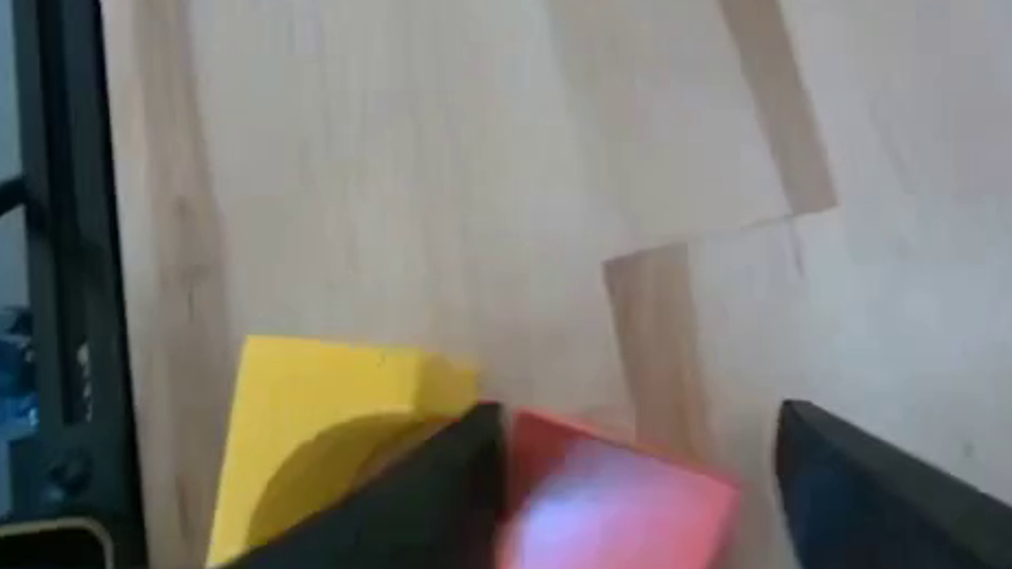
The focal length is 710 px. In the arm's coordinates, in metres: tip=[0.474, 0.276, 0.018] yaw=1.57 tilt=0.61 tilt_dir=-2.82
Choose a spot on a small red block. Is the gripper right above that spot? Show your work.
Small red block: pixel (610, 550)
Spot straight below the gripper: (655, 439)
Error right in the picture ≈ -0.004 m
Error up in the picture ≈ -0.016 m
Picture right, in the arm's axes = (cos(yaw), sin(yaw)) = (cos(1.57), sin(1.57)) = (0.001, 1.000)
Picture up, in the arm's axes = (-sin(yaw), cos(yaw)) = (-1.000, 0.001)
Move = error right * picture right + error up * picture up = -0.004 * (0.001, 1.000) + (-0.016) * (-1.000, 0.001) = (0.016, -0.004) m
Goal = tip + move = (0.474, 0.276) + (0.016, -0.004) = (0.490, 0.272) m
Distance to move = sqrt(0.016^2 + (-0.004)^2) = 0.016 m
Lined up (within 0.02 m)? 0.016 < 0.02, so yes
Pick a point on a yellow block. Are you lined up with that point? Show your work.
Yellow block: pixel (338, 440)
Spot straight below the gripper: (655, 439)
Error right in the picture ≈ -0.044 m
Error up in the picture ≈ -0.001 m
Picture right, in the arm's axes = (cos(yaw), sin(yaw)) = (cos(1.57), sin(1.57)) = (0.001, 1.000)
Picture up, in the arm's axes = (-sin(yaw), cos(yaw)) = (-1.000, 0.001)
Move = error right * picture right + error up * picture up = -0.044 * (0.001, 1.000) + (-0.001) * (-1.000, 0.001) = (0.001, -0.044) m
Goal = tip + move = (0.474, 0.276) + (0.001, -0.044) = (0.475, 0.232) m
Distance to move = sqrt(0.001^2 + (-0.044)^2) = 0.044 m
Lined up (within 0.02 m)? 0.044 >= 0.02, so no
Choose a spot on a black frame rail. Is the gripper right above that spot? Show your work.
Black frame rail: pixel (60, 244)
Spot straight below the gripper: (655, 439)
Error right in the picture ≈ -0.125 m
Error up in the picture ≈ 0.042 m
Picture right, in the arm's axes = (cos(yaw), sin(yaw)) = (cos(1.57), sin(1.57)) = (0.001, 1.000)
Picture up, in the arm's axes = (-sin(yaw), cos(yaw)) = (-1.000, 0.001)
Move = error right * picture right + error up * picture up = -0.125 * (0.001, 1.000) + 0.042 * (-1.000, 0.001) = (-0.042, -0.125) m
Goal = tip + move = (0.474, 0.276) + (-0.042, -0.125) = (0.432, 0.151) m
Distance to move = sqrt((-0.042)^2 + (-0.125)^2) = 0.132 m
Lined up (within 0.02 m)? 0.132 >= 0.02, so no
